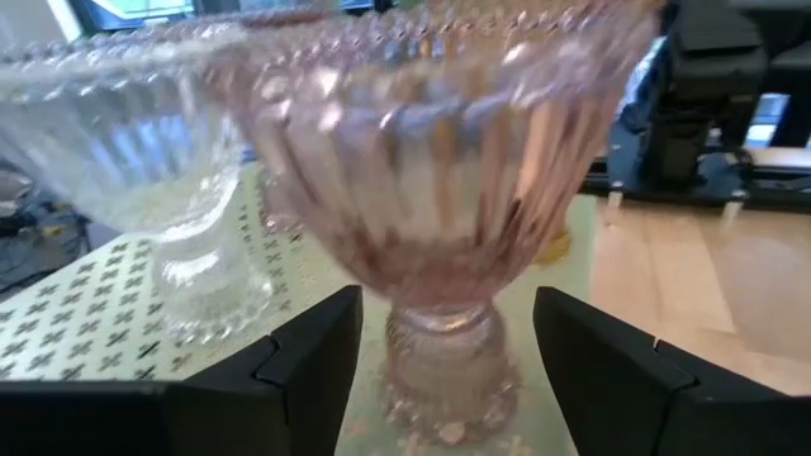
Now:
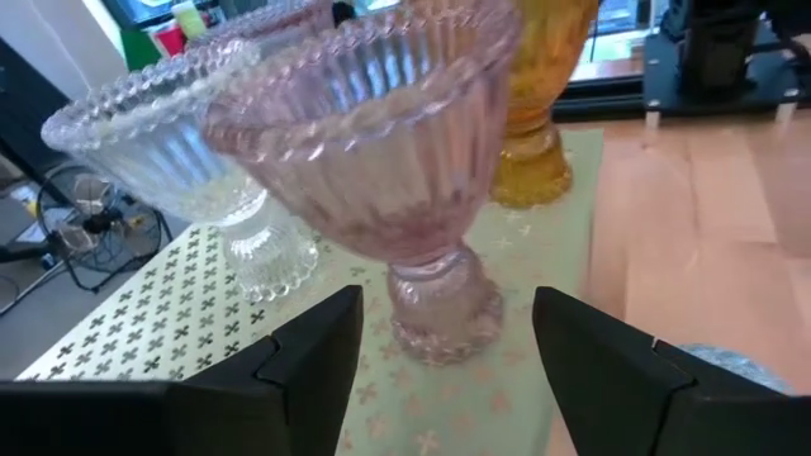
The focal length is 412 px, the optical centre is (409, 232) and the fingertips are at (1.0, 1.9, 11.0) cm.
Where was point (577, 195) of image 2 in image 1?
[573, 259]
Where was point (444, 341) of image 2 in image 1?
[442, 413]
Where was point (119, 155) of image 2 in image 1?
[37, 129]
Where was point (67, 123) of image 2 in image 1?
out of view
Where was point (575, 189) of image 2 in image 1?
[572, 253]
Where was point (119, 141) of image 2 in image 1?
[32, 100]
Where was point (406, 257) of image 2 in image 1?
[418, 300]
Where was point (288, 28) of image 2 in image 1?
[282, 28]
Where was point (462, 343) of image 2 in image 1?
[462, 421]
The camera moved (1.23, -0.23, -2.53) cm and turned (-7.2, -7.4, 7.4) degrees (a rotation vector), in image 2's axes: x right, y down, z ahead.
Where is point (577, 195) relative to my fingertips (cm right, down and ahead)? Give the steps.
In image 1: (573, 259)
Lens distortion: small
With the camera's turn undone = (573, 259) rotated by (7.2, 7.4, -7.4) degrees = (638, 181)
Parallax in x = 638 − 577 = 61 px
Pixels from centre = 638 − 409 = 229 px
Depth = (focal length × move right − pixels from centre × move ahead) / parallax = (412 × 1.23 − 229 × (-2.53)) / 61 = (506.76 − (-579.37)) / 61 = 1086.13 / 61 = 17.8 cm
Right of the camera = (x − centre x) × depth / focal length = (577 − 409) × 17.8 / 412 = 7.3 cm
Down from the camera = (y − centre y) × depth / focal length = (195 − 232) × 17.8 / 412 = -1.6 cm
From the fingertips = (right, down, depth) − fingertips = (7.3, -1.6, 17.8) − (1.0, 1.9, 11.0) = (6.3, -3.5, 6.8) cm
Between the fingers? no
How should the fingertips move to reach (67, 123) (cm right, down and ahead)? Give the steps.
In image 1: out of view, so can't triangulate
Depth ≈ 12.5 cm
Right of the camera = (x − centre x) × depth / focal length = (67 − 409) × 12.5 / 412 = -10.4 cm
Down from the camera = (y − centre y) × depth / focal length = (123 − 232) × 12.5 / 412 = -3.3 cm
From the fingertips = (right, down, depth) − fingertips = (-10.4, -3.3, 12.5) − (1.0, 1.9, 11.0) = (-11.4, -5.2, 1.5) cm
Between the fingers? no
